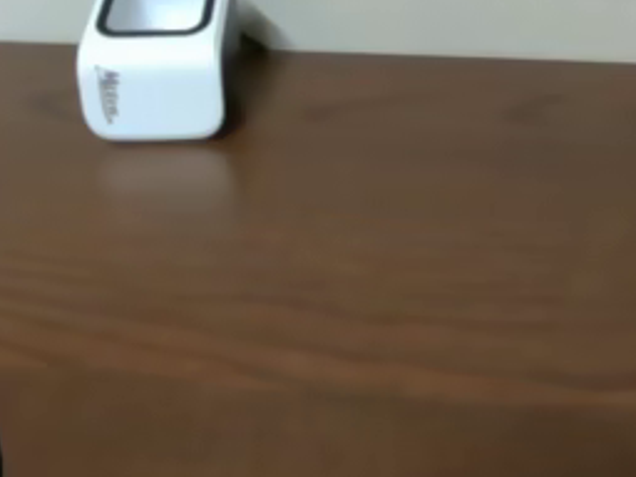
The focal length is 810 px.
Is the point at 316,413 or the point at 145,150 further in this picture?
the point at 145,150

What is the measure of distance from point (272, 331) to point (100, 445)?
0.085m

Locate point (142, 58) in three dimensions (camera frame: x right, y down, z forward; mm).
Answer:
(-103, -107, 482)

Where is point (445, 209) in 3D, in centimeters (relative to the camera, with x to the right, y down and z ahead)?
(7.0, -1.6, 43.4)

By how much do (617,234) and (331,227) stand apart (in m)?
0.148

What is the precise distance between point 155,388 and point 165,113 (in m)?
0.209

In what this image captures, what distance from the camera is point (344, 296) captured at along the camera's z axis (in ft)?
1.254

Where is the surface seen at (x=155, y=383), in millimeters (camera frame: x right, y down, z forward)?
(-66, 59, 346)

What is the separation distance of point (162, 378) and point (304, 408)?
0.063 m

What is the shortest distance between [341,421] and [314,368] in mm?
31

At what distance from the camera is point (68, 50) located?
64.9cm

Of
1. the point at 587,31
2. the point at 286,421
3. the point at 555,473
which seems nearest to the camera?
the point at 555,473

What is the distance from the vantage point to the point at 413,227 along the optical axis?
1.389ft

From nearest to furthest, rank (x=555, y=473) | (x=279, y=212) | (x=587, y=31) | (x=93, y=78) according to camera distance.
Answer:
1. (x=555, y=473)
2. (x=279, y=212)
3. (x=93, y=78)
4. (x=587, y=31)

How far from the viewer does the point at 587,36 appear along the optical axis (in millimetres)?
569

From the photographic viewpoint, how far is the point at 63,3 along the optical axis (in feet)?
2.121

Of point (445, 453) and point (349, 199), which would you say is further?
point (349, 199)

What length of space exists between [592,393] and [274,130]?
0.275 meters

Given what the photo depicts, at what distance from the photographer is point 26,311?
0.390 meters

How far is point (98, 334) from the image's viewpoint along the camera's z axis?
37.5cm

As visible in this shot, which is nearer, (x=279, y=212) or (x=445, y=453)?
(x=445, y=453)

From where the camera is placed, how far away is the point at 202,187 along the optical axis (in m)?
0.470

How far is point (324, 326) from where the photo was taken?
1.200ft
